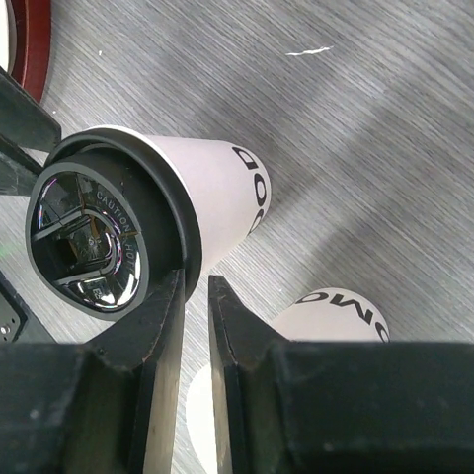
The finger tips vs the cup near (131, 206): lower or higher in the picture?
Lower
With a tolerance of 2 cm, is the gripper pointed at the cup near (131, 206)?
No
